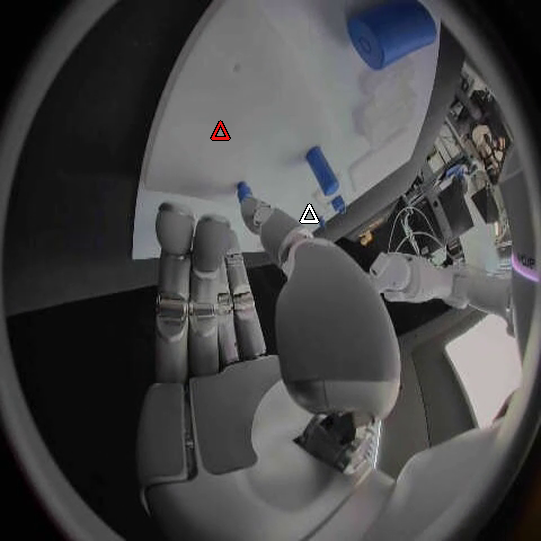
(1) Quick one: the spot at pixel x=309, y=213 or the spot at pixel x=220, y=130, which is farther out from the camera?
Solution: The spot at pixel x=309, y=213
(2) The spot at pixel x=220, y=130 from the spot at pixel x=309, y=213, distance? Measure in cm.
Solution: 23.2 cm
